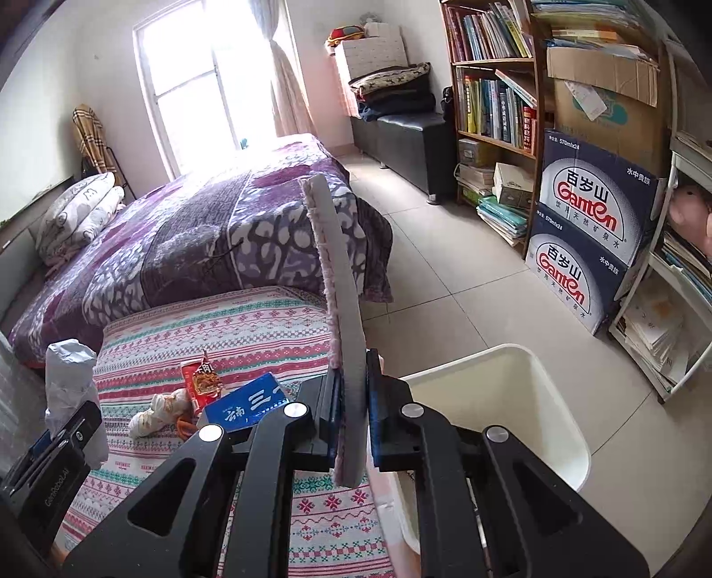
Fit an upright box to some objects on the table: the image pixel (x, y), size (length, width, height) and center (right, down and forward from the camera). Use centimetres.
1. red snack bag: [204, 386], [7.7, 5.2, 4.8], [-20.1, 12.8, 30.9] cm

